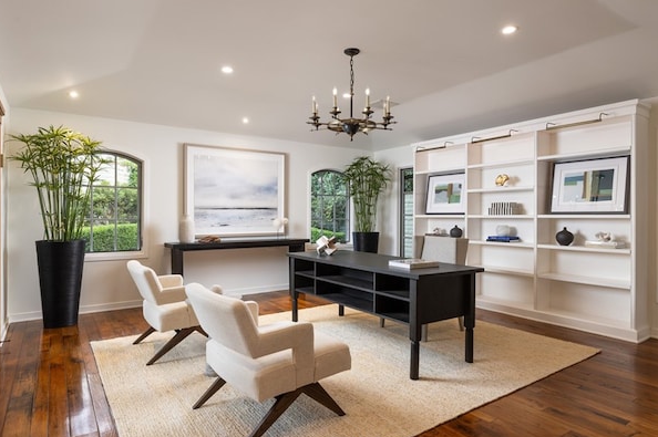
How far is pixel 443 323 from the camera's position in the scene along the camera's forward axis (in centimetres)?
466

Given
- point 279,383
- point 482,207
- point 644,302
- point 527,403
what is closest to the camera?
point 279,383

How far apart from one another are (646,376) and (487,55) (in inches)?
114

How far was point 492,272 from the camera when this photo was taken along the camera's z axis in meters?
5.46

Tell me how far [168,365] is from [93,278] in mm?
2532

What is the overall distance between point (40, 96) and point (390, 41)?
3.75 meters

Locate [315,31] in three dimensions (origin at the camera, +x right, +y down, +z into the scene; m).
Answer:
(-0.11, -1.47, 3.30)

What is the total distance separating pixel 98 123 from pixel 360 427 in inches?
190

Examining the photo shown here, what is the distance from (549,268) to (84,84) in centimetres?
563

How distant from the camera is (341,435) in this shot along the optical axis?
2.33 m

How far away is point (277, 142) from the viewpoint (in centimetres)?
668

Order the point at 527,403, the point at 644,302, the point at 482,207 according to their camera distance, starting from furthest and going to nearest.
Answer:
1. the point at 482,207
2. the point at 644,302
3. the point at 527,403

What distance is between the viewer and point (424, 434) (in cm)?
236

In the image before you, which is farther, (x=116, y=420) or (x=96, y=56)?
(x=96, y=56)

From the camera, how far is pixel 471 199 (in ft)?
18.9

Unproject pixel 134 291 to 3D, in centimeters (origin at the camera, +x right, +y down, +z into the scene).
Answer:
(-255, 96, 551)

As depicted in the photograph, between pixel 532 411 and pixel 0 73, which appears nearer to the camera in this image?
pixel 532 411

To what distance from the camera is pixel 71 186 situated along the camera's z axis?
4.72 meters

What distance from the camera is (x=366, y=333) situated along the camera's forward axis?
4.24m

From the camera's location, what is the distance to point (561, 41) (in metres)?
3.42

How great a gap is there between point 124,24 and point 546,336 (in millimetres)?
4625

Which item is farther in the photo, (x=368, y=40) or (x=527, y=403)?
(x=368, y=40)

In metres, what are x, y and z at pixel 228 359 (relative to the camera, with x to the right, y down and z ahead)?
(-0.58, 0.81, 2.42)
